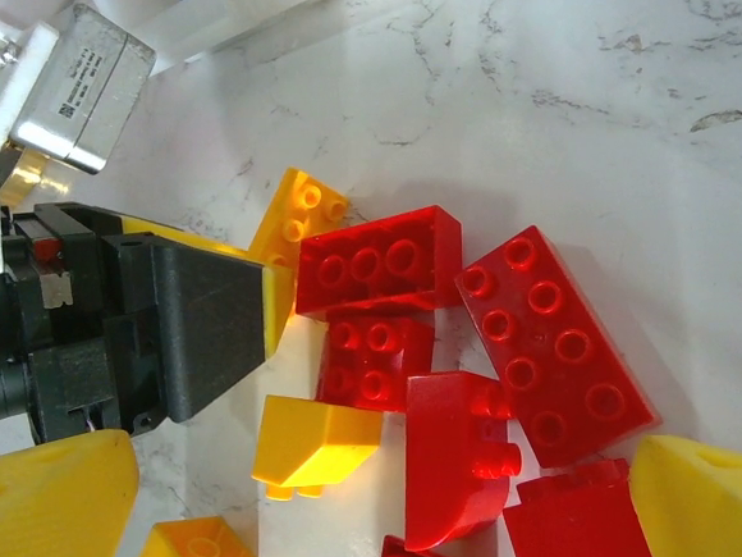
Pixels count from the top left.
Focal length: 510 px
If depth keying removed only the more distant of the yellow brick located at (192,543) and the longer red lego located at (576,398), would the longer red lego located at (576,398) stay in the picture?
(A) yes (B) no
Answer: A
If both were the same real size, which would look smaller in the photo: the yellow brick located at (192,543) or the longer red lego located at (576,398)?
(A) the yellow brick (B) the longer red lego
Answer: A
If this photo were printed across a two-page spread, which page would the longer red lego located at (576,398) be on, right or left?
(A) right (B) left
Answer: A
Which way, right or left, should the view swing so the shot moves off the yellow lego located at (314,443) and onto the yellow brick located at (192,543)?
(A) left (B) right
Answer: A
Which direction word would guide someone correctly about where the yellow brick located at (192,543) is relative to the longer red lego located at (576,398), left or right?
(A) right (B) left
Answer: B
